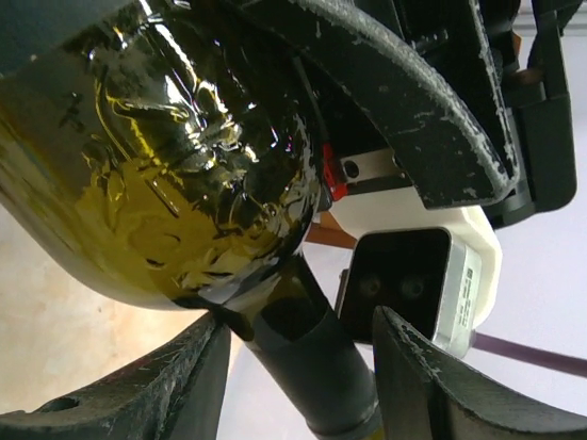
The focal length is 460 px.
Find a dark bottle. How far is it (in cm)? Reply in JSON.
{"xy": [139, 143], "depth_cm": 8.3}
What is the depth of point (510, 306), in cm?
54.7
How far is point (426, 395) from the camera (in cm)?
8.5
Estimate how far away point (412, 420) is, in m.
0.095
